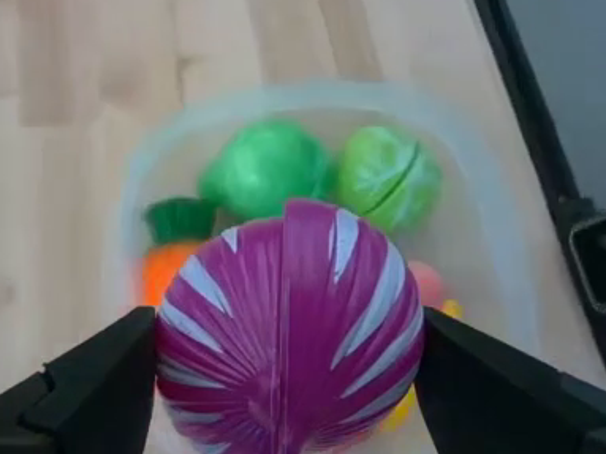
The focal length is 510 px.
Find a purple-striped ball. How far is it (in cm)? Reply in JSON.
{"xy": [288, 339], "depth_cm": 9.0}
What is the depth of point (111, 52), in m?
0.290
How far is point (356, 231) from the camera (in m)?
0.097
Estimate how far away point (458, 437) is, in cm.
8.6
